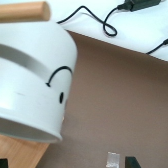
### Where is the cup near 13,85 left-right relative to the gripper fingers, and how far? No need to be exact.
Left 3 centimetres

